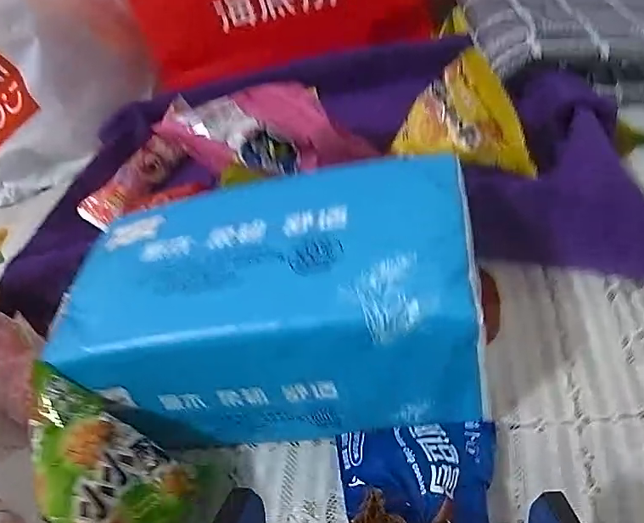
Q1. What is the depth value of the green snack bag? [inches] Format: JSON
A1. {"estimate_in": 5.6}

Q2. Point to a blue tissue pack. Format: JSON
A2. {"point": [283, 298]}

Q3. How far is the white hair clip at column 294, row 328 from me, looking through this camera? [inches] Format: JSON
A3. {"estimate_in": null}

